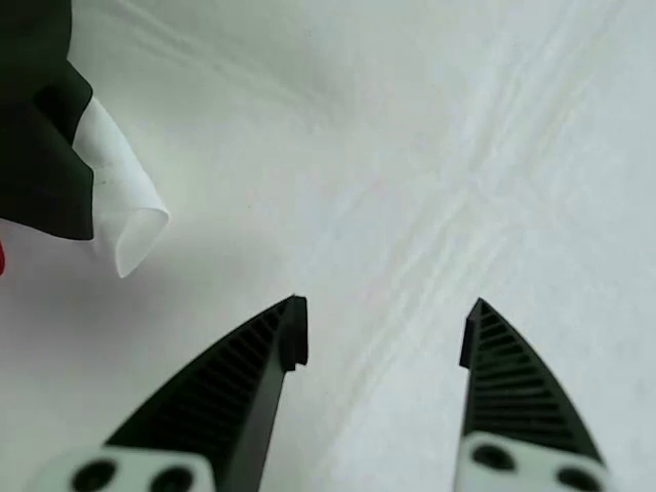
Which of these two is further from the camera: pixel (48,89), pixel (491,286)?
pixel (491,286)
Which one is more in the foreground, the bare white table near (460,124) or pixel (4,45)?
pixel (4,45)
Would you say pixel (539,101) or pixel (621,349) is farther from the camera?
pixel (621,349)
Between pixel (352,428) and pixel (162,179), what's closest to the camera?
pixel (162,179)
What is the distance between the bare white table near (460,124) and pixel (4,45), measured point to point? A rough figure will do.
152 mm
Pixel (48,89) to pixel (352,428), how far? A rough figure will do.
183 mm
